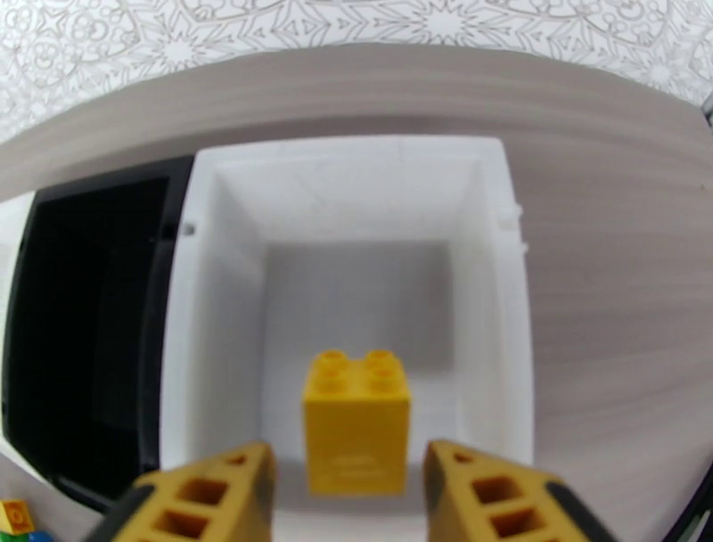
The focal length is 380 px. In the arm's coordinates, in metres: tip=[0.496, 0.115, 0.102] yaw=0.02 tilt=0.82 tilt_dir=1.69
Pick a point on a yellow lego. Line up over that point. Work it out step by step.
Yellow lego: pixel (355, 401)
Spot straight below the gripper: (362, 458)
Offset right in the picture ~ -0.001 m
Offset up in the picture ~ 0.016 m
Picture right, in the arm's axes = (cos(yaw), sin(yaw)) = (cos(0.02), sin(0.02)) = (1.000, 0.020)
Picture up, in the arm's axes = (-sin(yaw), cos(yaw)) = (-0.020, 1.000)
Move = offset right * picture right + offset up * picture up = -0.001 * (1.000, 0.020) + 0.016 * (-0.020, 1.000) = (-0.001, 0.016) m
New position = tip + move = (0.496, 0.115) + (-0.001, 0.016) = (0.495, 0.131) m
Length of the move = sqrt((-0.001)**2 + 0.016**2) = 0.016 m
Lined up before the move (within 0.02 m)? 0.016 < 0.02, so yes
